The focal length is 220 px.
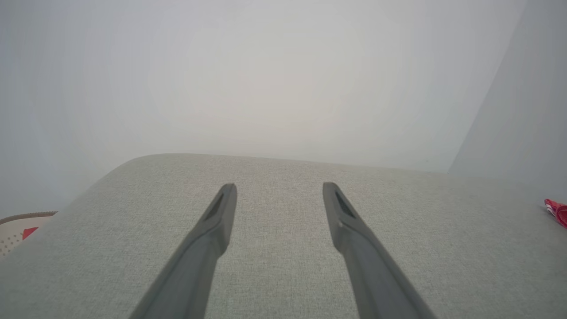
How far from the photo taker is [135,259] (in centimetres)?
23.5

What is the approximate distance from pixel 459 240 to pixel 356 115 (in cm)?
45.7

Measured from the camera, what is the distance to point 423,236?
0.301 m

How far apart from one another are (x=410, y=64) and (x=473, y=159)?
1.451 ft

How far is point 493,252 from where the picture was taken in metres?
0.287

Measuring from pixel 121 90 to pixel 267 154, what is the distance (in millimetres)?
469

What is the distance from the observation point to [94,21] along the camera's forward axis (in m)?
0.524

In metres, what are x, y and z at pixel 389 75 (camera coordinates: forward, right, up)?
(0.620, 0.304, 0.271)

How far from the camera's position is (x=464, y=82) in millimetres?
632

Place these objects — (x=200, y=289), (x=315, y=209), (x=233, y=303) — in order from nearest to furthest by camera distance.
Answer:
(x=200, y=289)
(x=233, y=303)
(x=315, y=209)

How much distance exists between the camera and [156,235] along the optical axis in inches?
10.52

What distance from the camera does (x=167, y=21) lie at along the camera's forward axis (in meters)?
0.537

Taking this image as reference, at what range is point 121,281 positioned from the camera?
21.3 cm

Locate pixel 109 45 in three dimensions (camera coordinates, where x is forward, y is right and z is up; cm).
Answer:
(55.5, -47.2, 33.4)

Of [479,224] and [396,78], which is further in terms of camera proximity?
[396,78]

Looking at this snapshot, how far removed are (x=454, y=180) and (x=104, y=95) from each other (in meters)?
0.960

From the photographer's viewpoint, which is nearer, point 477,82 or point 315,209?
point 315,209
